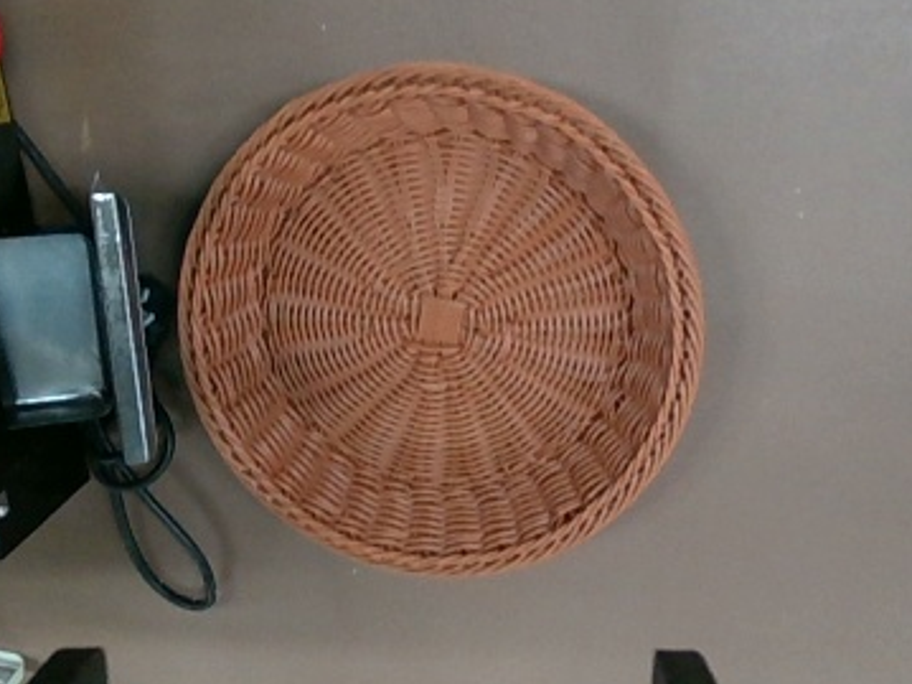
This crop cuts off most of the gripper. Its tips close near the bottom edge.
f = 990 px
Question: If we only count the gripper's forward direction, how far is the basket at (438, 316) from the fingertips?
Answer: 16.7 in

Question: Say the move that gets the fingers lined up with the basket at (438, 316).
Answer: Right by 0.0 in, up by 0.2 in

